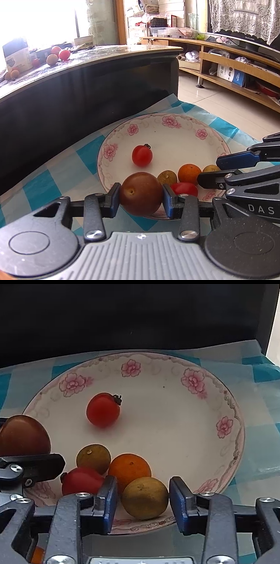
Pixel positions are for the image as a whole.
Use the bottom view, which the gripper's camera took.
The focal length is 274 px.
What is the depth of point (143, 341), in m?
0.308
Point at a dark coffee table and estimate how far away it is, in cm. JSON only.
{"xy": [68, 304], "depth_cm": 27.1}
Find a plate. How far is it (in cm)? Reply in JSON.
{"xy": [179, 414], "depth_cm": 24.0}
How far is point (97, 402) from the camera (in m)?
0.227
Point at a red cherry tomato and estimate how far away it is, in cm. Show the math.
Pixel: (103, 410)
Edge pixels: (99, 428), (107, 392)
Apparent size = √((107 − 99)² + (428 − 392)²) = 37 px
Actual size ≈ 3.2 cm
Depth = focal length × actual size / apparent size = 274 × 3.2 / 37 = 23.7 cm
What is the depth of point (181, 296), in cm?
26.7
